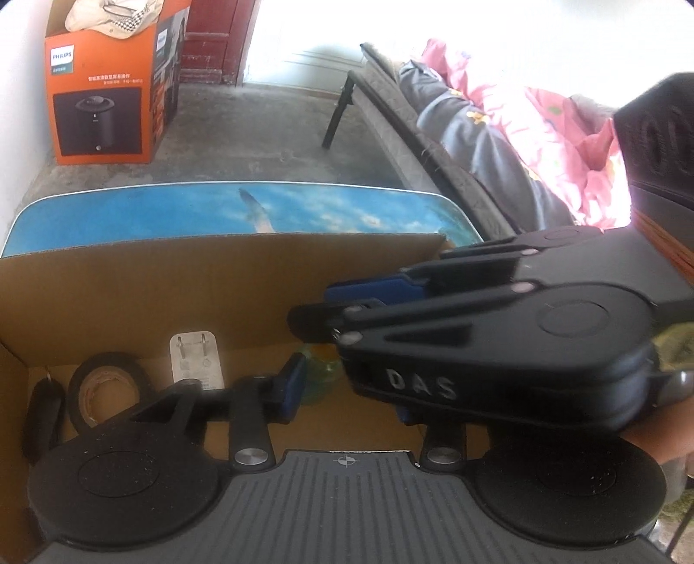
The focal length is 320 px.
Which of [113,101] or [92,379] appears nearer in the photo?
[92,379]

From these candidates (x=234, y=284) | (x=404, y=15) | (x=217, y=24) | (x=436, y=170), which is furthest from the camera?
(x=404, y=15)

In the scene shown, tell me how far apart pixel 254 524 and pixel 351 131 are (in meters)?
1.602

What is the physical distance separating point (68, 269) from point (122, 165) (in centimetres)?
108.5

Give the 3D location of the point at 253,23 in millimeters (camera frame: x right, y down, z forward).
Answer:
(-466, -1287, 1161)

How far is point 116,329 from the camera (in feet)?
0.505

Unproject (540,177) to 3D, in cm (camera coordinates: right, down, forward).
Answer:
(38.8, -21.7, 54.8)

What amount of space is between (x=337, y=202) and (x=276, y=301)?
20.1 centimetres

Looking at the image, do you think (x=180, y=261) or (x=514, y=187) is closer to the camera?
(x=180, y=261)

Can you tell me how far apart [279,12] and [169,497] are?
5.913 feet

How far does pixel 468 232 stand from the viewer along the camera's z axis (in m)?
0.413

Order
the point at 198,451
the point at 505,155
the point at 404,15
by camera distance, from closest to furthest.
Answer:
the point at 198,451
the point at 505,155
the point at 404,15

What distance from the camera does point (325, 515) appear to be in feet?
0.150

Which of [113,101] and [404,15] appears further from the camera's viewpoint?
[404,15]

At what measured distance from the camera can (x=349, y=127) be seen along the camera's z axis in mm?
1451

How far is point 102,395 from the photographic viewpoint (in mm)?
151

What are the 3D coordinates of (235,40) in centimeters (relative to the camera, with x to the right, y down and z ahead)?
(-56.1, -122.1, 121.5)

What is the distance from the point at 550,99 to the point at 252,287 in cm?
116.5

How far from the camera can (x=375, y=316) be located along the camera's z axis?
9.6 cm

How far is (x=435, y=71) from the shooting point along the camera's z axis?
705 mm

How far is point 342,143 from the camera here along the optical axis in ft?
4.408

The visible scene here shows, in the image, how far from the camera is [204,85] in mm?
1343

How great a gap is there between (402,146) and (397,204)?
0.491 metres
